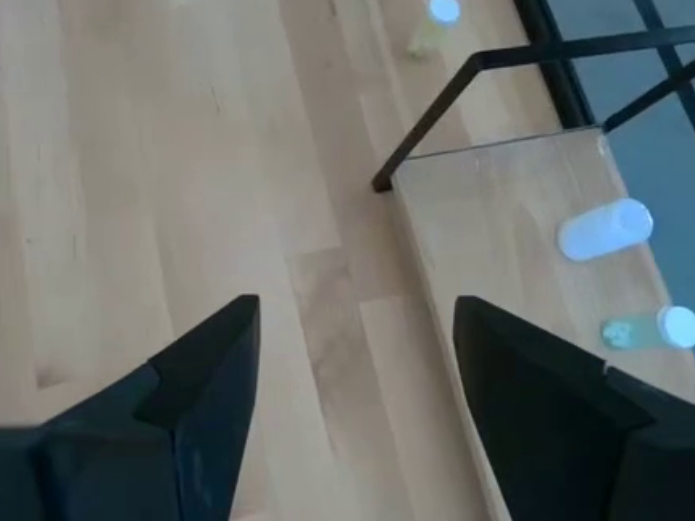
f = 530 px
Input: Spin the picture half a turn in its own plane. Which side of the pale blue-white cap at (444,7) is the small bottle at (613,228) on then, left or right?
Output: Left
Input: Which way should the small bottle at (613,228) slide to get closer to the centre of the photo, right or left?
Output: Left
